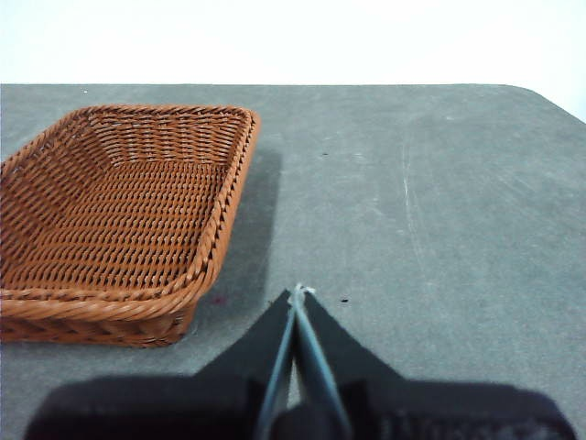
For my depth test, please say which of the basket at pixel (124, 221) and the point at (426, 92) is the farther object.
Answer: The point at (426, 92)
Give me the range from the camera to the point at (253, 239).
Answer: Approximately 34.3 centimeters
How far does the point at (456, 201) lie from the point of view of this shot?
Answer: Approximately 39.9 centimeters
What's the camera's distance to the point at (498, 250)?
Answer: Approximately 33.6 centimeters
